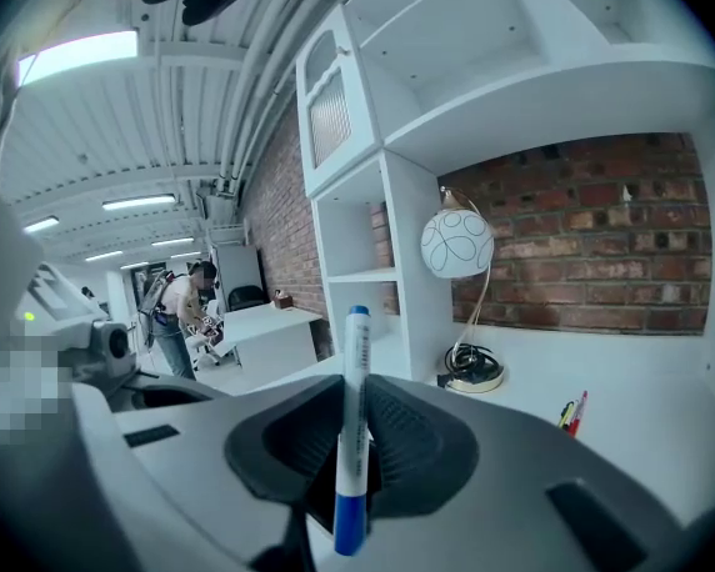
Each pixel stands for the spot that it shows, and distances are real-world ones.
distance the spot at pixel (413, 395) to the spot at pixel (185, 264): 500.3 centimetres
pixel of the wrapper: not found
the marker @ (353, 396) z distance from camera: 10.4 centimetres
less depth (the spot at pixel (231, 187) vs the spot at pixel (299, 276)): the spot at pixel (299, 276)
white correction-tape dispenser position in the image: not in frame
